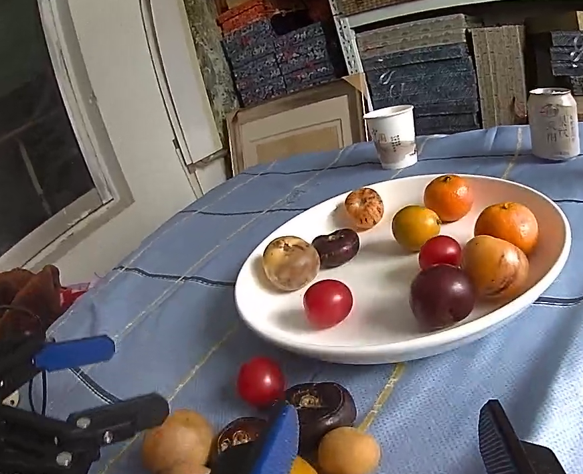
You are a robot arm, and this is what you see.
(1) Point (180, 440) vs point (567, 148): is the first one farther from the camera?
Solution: no
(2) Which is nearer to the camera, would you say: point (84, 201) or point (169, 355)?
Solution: point (169, 355)
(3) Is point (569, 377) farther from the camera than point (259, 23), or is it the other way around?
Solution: point (259, 23)
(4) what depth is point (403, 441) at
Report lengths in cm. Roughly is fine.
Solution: approximately 18 cm
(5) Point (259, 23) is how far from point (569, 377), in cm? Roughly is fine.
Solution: approximately 180 cm
